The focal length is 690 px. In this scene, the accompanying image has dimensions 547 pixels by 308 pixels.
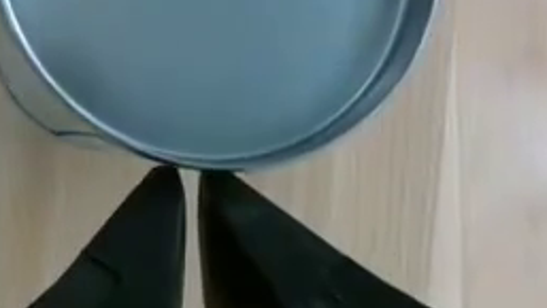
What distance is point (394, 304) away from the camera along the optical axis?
0.07 metres

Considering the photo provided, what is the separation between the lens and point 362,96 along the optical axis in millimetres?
107

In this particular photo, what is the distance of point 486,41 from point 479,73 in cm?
1.3

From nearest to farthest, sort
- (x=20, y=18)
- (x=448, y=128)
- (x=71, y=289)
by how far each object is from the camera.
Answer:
(x=71, y=289) < (x=20, y=18) < (x=448, y=128)

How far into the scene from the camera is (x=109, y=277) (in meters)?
0.07

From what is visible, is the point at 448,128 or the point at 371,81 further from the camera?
the point at 448,128

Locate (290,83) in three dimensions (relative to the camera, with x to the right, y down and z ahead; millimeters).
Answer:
(2, -10, 105)

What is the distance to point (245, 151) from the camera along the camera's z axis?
0.337 ft

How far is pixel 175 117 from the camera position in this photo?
3.91 inches

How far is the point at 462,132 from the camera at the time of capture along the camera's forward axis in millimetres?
280

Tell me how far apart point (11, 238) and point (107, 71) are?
0.14 m

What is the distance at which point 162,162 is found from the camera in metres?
0.10

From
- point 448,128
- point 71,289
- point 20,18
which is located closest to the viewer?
point 71,289

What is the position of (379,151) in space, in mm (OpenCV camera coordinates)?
(37, -1, 266)

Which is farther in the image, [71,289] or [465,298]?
[465,298]

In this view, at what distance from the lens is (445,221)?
0.908 feet

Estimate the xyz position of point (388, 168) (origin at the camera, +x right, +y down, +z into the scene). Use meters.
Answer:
(0.040, 0.005, 0.267)

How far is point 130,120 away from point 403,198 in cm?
18.6

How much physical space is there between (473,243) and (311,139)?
0.633ft

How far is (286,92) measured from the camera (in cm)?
10.5

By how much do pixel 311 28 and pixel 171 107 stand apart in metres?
0.02

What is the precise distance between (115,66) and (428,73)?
7.67 inches

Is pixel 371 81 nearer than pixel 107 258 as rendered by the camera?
No
